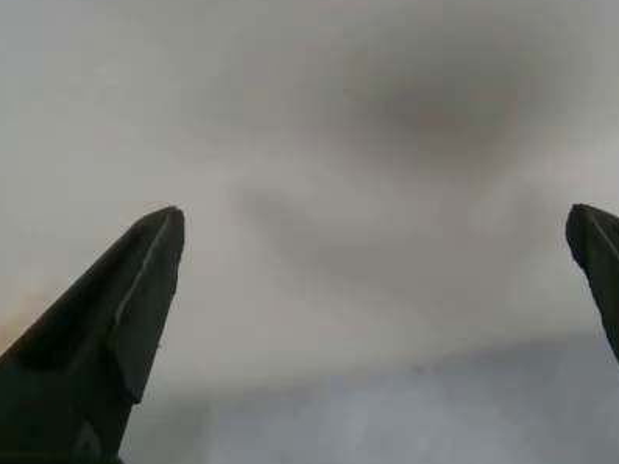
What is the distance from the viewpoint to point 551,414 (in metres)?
0.631

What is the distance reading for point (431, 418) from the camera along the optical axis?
0.728 metres

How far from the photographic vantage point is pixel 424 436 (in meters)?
0.727

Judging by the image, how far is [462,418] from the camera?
2.294 feet

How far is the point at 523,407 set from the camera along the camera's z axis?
0.655 metres
